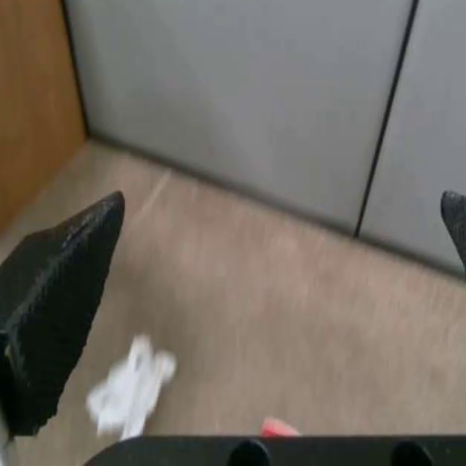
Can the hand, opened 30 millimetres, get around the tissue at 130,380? no
